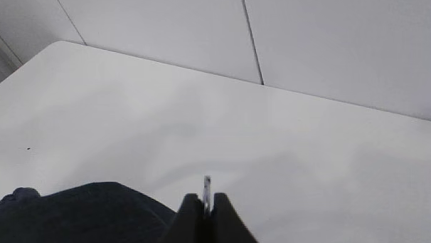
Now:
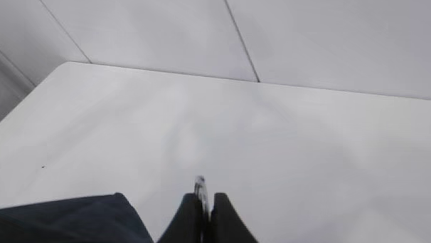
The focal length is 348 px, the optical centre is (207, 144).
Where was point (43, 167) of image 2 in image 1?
[28, 148]
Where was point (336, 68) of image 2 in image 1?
[344, 79]
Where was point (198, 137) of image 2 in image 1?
[198, 134]
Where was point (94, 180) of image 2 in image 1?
[87, 168]
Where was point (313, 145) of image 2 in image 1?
[316, 153]
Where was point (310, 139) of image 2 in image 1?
[314, 147]
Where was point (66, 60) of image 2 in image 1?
[59, 38]
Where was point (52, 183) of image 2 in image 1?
[41, 166]
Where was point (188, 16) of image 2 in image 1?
[200, 10]
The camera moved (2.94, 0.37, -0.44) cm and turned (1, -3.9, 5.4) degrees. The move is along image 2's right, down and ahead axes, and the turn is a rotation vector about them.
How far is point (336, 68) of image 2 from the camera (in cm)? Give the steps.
Same point in image 1: (344, 79)
Lens distortion: small
Corrected for the turn = (344, 79) rotated by (-1, 3.9, -5.4) degrees = (365, 69)
Parallax in x = 365 - 336 = 29 px
Pixels from centre = 365 - 207 = 158 px
Depth = (focal length * move right - pixels from centre * move ahead) / parallax = (348 * 2.94 - 158 * (-0.44)) / 29 = (1023.12 - (-69.52)) / 29 = 1092.64 / 29 = 37.7 cm
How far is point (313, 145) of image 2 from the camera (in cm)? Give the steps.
Same point in image 1: (316, 153)
Lens distortion: small
Corrected for the turn = (316, 153) rotated by (-1, 3.9, -5.4) degrees = (343, 148)
Parallax in x = 343 - 313 = 30 px
Pixels from centre = 343 - 207 = 136 px
Depth = (focal length * move right - pixels from centre * move ahead) / parallax = (348 * 2.94 - 136 * (-0.44)) / 30 = (1023.12 - (-59.84)) / 30 = 1082.96 / 30 = 36.1 cm
